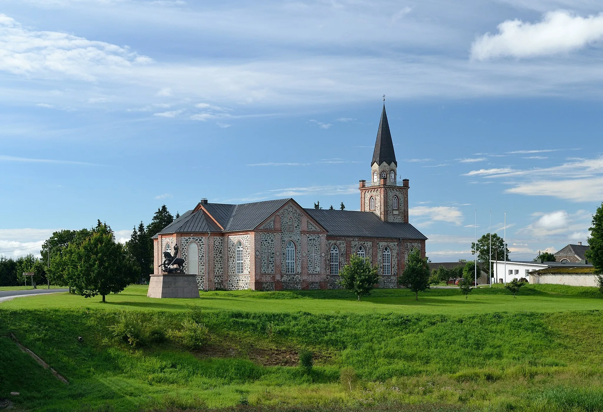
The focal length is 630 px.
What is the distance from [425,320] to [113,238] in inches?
896

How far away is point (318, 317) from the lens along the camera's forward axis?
1426 inches

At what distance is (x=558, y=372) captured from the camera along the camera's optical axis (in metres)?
30.0

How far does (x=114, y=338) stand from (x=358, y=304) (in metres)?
20.8

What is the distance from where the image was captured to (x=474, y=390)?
1052 inches

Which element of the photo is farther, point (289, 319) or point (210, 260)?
point (210, 260)

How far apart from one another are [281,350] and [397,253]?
45.2 meters

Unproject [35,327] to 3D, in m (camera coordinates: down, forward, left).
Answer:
(5.75, 29.53, 12.57)

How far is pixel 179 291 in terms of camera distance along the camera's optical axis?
46281 millimetres

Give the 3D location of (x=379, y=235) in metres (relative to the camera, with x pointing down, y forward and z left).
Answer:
(3.49, 73.81, -9.16)

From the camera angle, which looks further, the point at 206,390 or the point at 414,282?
the point at 414,282

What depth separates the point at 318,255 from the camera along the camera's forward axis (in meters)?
64.2

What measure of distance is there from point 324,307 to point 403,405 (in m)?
18.1

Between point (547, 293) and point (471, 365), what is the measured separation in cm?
3736

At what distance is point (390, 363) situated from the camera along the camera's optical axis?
3100cm

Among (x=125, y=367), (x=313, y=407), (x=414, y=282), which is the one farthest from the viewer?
(x=414, y=282)

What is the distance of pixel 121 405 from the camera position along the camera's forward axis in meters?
23.2

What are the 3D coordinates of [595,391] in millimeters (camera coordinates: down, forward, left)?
(7452, 25188, -11851)

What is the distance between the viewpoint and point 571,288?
6644 centimetres

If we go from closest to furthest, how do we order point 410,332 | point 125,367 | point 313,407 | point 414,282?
point 313,407 → point 125,367 → point 410,332 → point 414,282

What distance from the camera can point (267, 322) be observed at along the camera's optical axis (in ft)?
115

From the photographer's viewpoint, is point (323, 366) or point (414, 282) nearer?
point (323, 366)

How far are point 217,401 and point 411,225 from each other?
191 ft
